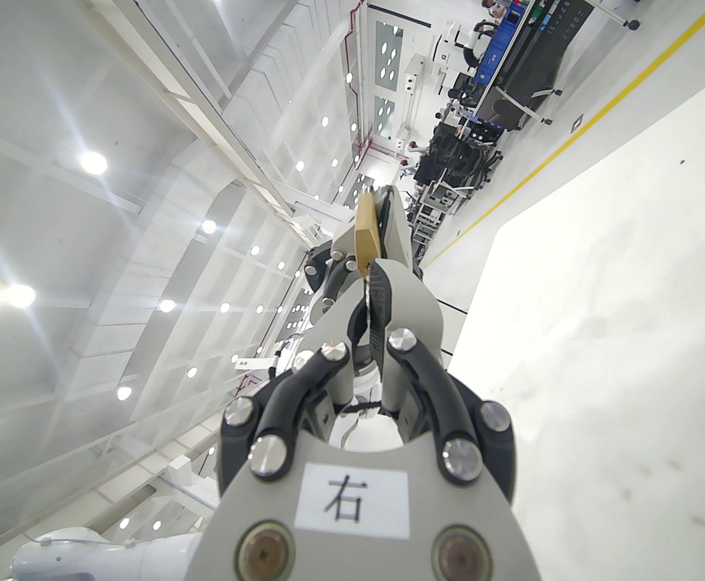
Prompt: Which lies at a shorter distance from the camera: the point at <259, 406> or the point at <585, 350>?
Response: The point at <259, 406>

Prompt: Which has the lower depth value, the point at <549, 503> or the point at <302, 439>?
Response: The point at <302, 439>

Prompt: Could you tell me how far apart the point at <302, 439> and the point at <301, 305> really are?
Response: 791.1 centimetres

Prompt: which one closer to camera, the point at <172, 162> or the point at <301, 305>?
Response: The point at <172, 162>

